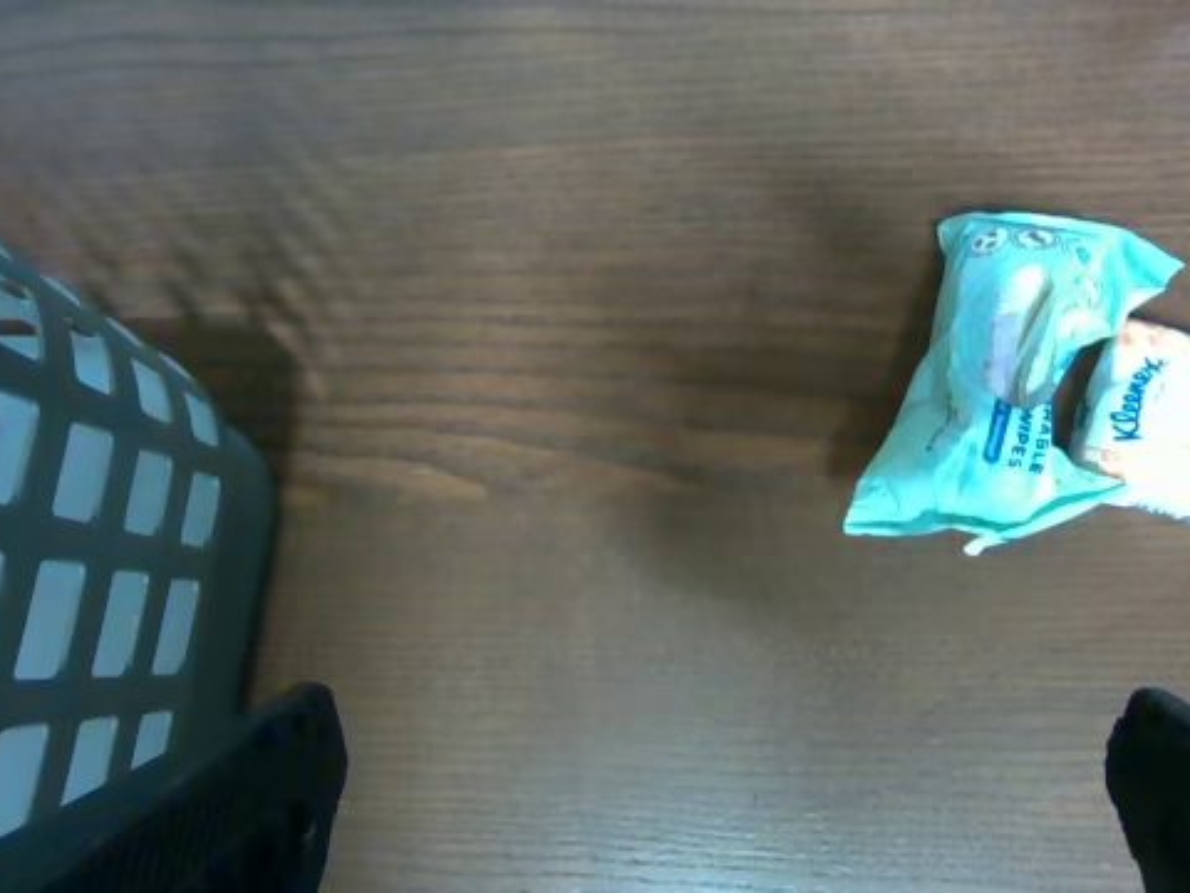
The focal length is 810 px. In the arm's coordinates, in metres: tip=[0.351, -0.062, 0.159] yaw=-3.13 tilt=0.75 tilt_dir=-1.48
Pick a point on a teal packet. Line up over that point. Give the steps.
Teal packet: at (1047, 284)
Going straight down, the gripper lands at: (752, 707)
Offset right in the image: about 0.090 m
Offset up in the image: about 0.122 m
Image right, in the arm's axes = (cos(yaw), sin(yaw)) = (cos(-3.13), sin(-3.13)) = (-1.000, -0.012)
Image up, in the arm's axes = (-sin(yaw), cos(yaw)) = (0.012, -1.000)
Move = offset right * image right + offset up * image up = 0.090 * (-1.000, -0.012) + 0.122 * (0.012, -1.000) = (-0.089, -0.123) m
Target = tip + move = (0.351, -0.062) + (-0.089, -0.123) = (0.262, -0.185) m
Length of the move = sqrt((-0.089)^2 + (-0.123)^2) = 0.152 m
Lined up already (within 0.02 m)? 0.152 >= 0.02, so no
